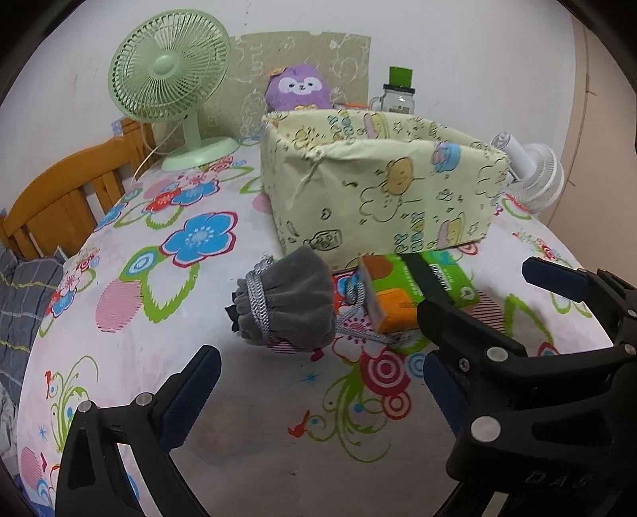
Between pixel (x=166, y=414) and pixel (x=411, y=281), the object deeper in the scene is pixel (x=411, y=281).
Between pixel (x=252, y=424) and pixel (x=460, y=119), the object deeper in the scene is pixel (x=460, y=119).
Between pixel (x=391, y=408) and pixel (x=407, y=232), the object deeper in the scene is pixel (x=407, y=232).
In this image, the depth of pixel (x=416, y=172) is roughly 129 millimetres.
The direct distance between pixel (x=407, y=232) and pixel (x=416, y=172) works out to 49 millimetres.
